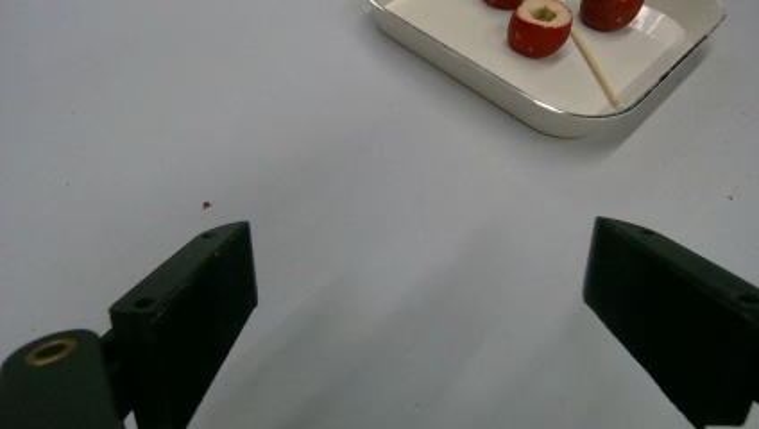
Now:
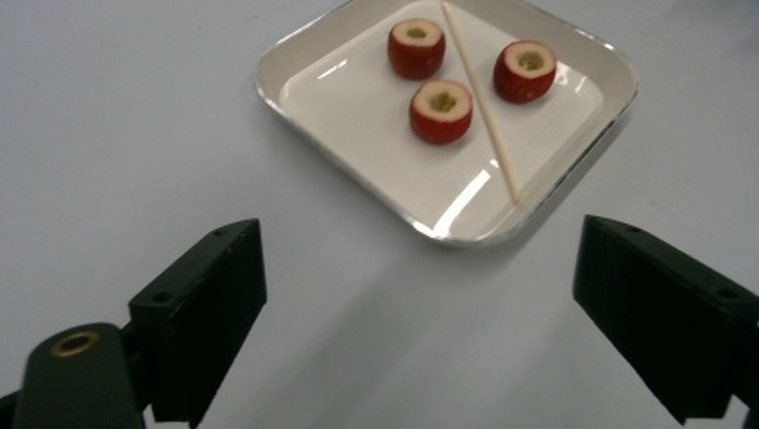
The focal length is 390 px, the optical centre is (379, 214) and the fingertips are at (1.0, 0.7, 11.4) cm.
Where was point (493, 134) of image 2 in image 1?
[585, 52]
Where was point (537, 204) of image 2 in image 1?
[632, 105]
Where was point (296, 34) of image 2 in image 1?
out of view
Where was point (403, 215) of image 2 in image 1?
[520, 95]
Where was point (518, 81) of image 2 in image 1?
[610, 3]
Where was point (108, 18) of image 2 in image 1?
out of view
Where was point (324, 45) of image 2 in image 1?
out of view
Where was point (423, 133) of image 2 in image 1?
[523, 43]
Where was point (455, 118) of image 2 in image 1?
[558, 25]
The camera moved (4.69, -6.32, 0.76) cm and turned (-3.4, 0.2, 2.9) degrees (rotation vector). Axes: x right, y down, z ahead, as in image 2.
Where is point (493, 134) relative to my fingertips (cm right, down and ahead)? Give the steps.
Same point in image 1: (585, 52)
Lens distortion: small
With the camera's turn undone = (585, 52) rotated by (3.4, -0.2, -2.9) degrees = (580, 14)
Parallax in y = 14 - 134 = -120 px
Pixels from centre = 14 - 214 = -200 px
Depth = (focal length * move down - pixels from centre * move ahead) / parallax = (390 * (-6.32) - (-200) * 0.76) / (-120) = (-2464.8 - (-152)) / (-120) = -2312.8 / (-120) = 19.3 cm
Right of the camera = (x - centre x) * depth / focal length = (493 - 379) * 19.3 / 390 = 5.6 cm
Down from the camera = (y - centre y) * depth / focal length = (134 - 214) * 19.3 / 390 = -4.0 cm
Offset = (right, down, depth) - fingertips = (5.6, -4.0, 19.3) - (1.0, 0.7, 11.4) = (4.6, -4.7, 7.9) cm
Between the fingers? no
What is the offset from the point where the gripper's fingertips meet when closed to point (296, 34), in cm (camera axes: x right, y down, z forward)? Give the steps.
Same point in image 1: out of view, so can't triangulate
Estimated depth ~ 20.2 cm
Right of the camera = (x - centre x) * depth / focal length = (296 - 379) * 20.2 / 390 = -4.3 cm
Down from the camera = (y - centre y) * depth / focal length = (34 - 214) * 20.2 / 390 = -9.3 cm
Offset = (right, down, depth) - fingertips = (-4.3, -9.3, 20.2) - (1.0, 0.7, 11.4) = (-5.3, -10.0, 8.8) cm
Between the fingers? no
